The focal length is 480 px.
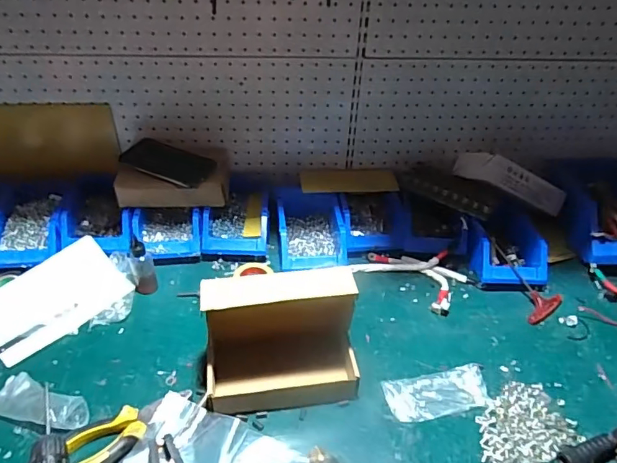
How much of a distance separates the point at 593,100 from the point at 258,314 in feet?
2.428

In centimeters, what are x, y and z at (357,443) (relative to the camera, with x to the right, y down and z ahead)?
(6.3, 27.5, 62.7)

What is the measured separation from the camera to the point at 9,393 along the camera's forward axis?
651 millimetres

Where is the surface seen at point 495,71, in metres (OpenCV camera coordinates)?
(0.334, -0.287, 0.863)

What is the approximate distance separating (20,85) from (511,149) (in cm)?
92.8

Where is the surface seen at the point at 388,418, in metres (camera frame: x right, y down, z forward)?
(0.108, 0.252, 0.651)

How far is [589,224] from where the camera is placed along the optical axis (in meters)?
0.846

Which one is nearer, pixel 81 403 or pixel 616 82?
pixel 81 403

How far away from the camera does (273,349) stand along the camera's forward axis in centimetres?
70.3

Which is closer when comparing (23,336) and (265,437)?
(265,437)

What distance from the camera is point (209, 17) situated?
780mm

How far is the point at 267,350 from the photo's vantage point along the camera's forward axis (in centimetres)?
70.2

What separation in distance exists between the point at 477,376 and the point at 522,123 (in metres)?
0.514

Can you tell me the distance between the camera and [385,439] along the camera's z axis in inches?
24.71

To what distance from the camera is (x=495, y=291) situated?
83.4cm

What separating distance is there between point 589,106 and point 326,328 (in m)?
0.666

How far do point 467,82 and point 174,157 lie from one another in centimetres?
54.8

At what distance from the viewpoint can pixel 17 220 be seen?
86.1 centimetres

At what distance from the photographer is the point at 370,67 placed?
84.9 cm

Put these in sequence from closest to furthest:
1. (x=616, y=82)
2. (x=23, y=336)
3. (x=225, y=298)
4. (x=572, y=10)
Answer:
(x=225, y=298) < (x=23, y=336) < (x=572, y=10) < (x=616, y=82)

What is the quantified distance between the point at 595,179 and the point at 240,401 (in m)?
0.827

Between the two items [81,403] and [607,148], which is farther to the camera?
[607,148]

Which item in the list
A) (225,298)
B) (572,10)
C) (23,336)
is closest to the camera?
(225,298)
